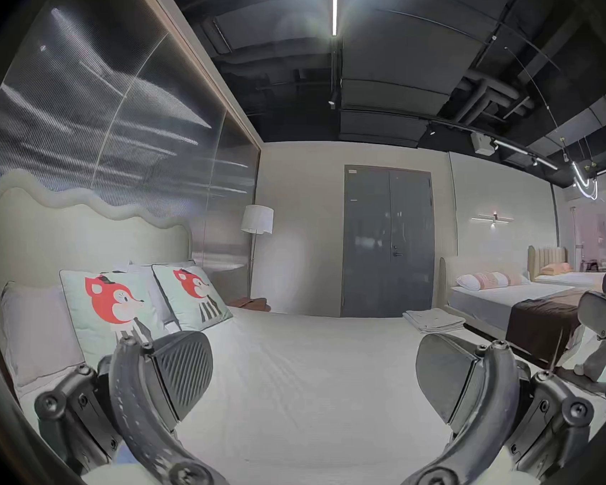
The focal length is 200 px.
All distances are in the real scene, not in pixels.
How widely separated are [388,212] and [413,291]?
1254 mm

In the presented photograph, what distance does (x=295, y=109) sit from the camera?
3.174 metres

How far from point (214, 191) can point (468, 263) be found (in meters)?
3.557

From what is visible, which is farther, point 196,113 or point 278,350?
point 196,113

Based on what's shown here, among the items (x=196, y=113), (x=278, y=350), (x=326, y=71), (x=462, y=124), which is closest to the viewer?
(x=278, y=350)

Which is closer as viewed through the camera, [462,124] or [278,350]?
[278,350]

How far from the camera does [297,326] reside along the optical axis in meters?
1.121

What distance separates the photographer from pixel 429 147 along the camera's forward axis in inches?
110.32

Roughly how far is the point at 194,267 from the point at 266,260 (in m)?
1.846

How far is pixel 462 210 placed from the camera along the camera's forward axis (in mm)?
2622

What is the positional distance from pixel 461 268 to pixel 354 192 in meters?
2.007

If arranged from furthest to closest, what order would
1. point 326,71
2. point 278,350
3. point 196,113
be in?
point 326,71, point 196,113, point 278,350

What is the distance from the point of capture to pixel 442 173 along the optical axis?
273.1cm

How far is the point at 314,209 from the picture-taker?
2.978 meters

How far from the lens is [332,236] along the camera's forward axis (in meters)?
2.915

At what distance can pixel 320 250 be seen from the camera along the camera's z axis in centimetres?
292.0

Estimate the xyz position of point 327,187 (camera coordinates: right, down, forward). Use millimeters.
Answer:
(367, -833, 2980)

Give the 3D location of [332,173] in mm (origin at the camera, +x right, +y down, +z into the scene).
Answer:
(442, -1058, 2987)

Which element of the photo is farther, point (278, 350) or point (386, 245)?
point (386, 245)

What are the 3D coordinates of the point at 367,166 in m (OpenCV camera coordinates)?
(0.993, -1.193, 2.921)

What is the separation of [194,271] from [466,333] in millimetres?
1615

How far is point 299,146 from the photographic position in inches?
122.04

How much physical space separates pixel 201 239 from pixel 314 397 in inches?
67.23
